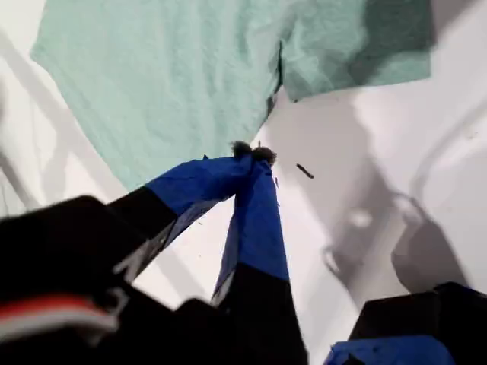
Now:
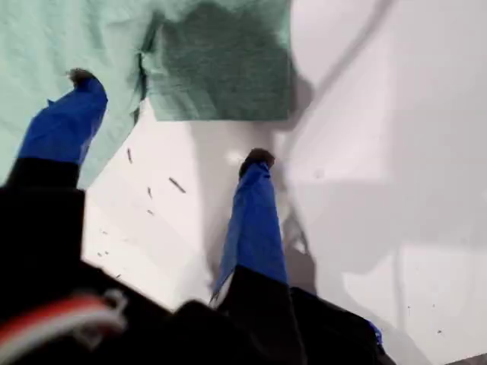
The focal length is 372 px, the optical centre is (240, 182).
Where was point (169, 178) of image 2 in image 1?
[296, 164]
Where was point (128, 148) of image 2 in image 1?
[263, 135]
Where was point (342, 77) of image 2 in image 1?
out of view
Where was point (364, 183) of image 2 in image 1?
out of view
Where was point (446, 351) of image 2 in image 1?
out of view
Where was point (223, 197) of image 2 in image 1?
[351, 179]
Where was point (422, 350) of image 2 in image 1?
out of view
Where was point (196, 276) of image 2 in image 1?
[316, 276]
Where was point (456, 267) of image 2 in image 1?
out of view
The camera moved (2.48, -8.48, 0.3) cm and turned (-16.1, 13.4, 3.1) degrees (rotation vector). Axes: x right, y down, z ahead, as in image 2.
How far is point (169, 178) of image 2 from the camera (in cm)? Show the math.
In image 1: (296, 164)
Lens distortion: small
Without the rotation = (296, 164) rotated by (16.1, -13.4, -3.1) degrees = (205, 54)
Parallax in y = 54 - 178 = -124 px
Pixels from centre = 54 - 182 = -128 px
Depth = (focal length * move down - pixels from centre * move ahead) / parallax = (372 * (-8.48) - (-128) * 0.3) / (-124) = (-3154.56 - (-38.4)) / (-124) = -3116.16 / (-124) = 25.1 cm
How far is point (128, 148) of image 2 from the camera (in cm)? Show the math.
In image 1: (263, 135)
Lens distortion: small
Without the rotation = (263, 135) rotated by (16.1, -13.4, -3.1) degrees = (167, 21)
Parallax in y = 21 - 148 = -127 px
Pixels from centre = 21 - 182 = -161 px
Depth = (focal length * move down - pixels from centre * move ahead) / parallax = (372 * (-8.48) - (-161) * 0.3) / (-127) = (-3154.56 - (-48.3)) / (-127) = -3106.26 / (-127) = 24.5 cm
